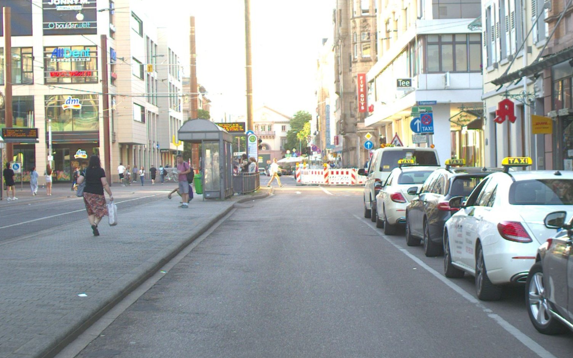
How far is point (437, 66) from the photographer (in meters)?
61.4

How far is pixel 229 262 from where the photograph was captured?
20.7m

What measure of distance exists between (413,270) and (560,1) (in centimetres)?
1727

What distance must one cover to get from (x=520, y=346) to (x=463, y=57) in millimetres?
51121

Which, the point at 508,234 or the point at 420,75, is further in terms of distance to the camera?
the point at 420,75

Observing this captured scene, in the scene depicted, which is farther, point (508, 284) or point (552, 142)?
point (552, 142)

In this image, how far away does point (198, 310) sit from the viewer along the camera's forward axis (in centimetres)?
1377

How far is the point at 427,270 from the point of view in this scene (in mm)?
19038

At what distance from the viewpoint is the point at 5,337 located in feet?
34.9

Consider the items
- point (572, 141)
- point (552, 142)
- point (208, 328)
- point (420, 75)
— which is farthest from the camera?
point (420, 75)

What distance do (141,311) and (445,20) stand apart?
48.8m

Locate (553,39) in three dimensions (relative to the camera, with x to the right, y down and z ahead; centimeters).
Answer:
(746, -386, 3652)

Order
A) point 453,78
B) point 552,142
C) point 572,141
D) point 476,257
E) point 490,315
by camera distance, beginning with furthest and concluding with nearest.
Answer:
point 453,78 > point 552,142 > point 572,141 > point 476,257 > point 490,315

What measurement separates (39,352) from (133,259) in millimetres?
9460

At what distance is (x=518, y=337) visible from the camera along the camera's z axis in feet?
38.6

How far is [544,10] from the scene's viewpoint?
1468 inches

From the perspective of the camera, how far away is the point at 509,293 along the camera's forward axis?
559 inches

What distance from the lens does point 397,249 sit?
23.8m

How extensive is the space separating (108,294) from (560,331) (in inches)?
200

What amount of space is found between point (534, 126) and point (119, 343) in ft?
100

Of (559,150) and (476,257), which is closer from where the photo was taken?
(476,257)

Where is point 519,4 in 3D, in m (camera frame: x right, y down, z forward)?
(7.31, -5.46, 41.07)

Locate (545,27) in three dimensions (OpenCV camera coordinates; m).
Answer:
(7.37, -4.28, 37.25)
